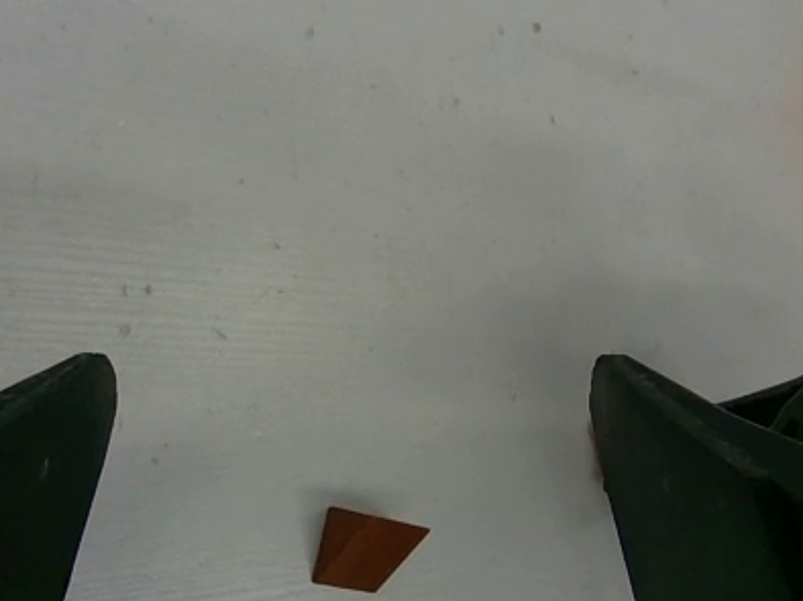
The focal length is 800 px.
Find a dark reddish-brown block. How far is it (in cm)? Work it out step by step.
Position in the image: (363, 547)
Edges: (321, 544), (401, 562)
Apparent span = √((401 - 321)² + (562 - 544)²) = 82 px
True span ≈ 3.2 cm
Distance = focal length × true span / apparent span = 800 × 3.2 / 82 = 31.2 cm
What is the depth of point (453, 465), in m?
0.334
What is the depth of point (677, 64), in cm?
45.3
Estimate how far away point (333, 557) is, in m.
0.292
